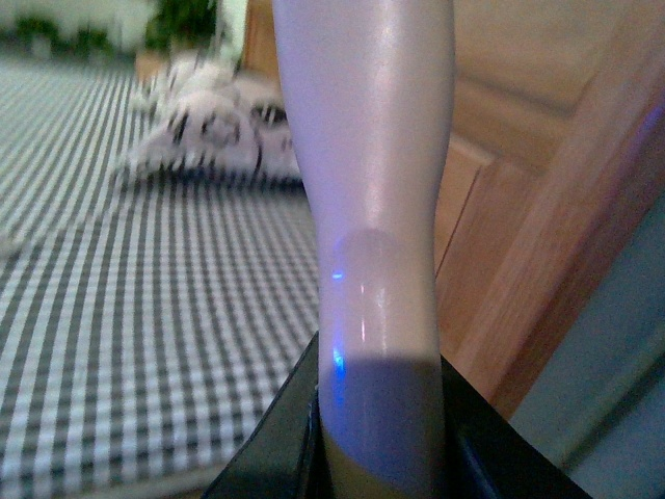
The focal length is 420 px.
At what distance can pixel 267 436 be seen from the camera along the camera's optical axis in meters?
0.065

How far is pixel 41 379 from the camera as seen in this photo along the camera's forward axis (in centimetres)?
37.9

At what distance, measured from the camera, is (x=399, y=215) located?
0.258ft

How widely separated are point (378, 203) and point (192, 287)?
49.2cm

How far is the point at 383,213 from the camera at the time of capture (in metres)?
0.078

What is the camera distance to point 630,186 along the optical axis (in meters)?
0.358

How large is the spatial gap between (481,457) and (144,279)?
0.533 meters

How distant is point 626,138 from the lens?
1.103 ft

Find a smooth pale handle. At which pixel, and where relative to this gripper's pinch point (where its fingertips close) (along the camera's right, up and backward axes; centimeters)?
(374, 187), offset (0.0, 3.5, 2.1)

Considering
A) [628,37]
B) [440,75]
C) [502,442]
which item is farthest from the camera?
[628,37]

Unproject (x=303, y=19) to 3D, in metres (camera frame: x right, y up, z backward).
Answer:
(-0.006, 0.051, -0.089)

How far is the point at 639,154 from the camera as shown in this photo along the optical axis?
1.112 feet

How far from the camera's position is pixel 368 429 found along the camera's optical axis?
0.224ft

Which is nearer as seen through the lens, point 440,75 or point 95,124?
point 440,75

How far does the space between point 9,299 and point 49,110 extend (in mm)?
705

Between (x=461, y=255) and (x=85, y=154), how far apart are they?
74.1 cm

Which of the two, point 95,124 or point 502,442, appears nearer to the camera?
point 502,442

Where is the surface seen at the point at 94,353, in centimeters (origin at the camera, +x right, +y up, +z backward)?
(-24.1, -10.0, -41.4)
